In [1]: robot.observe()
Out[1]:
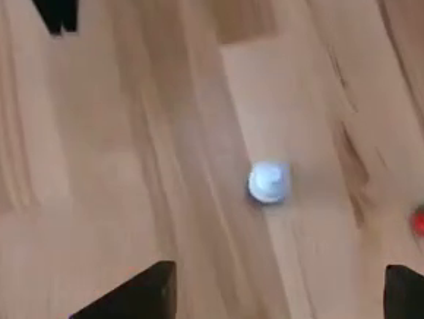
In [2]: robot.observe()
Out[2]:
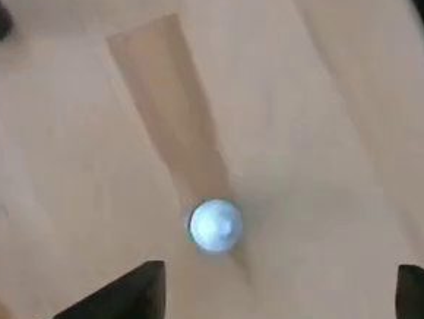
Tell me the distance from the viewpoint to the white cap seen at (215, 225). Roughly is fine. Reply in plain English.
It's about 159 mm away.
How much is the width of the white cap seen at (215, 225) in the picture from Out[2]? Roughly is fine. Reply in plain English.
Just about 19 mm.
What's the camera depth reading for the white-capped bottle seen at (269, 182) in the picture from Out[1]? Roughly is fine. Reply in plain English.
196 mm.
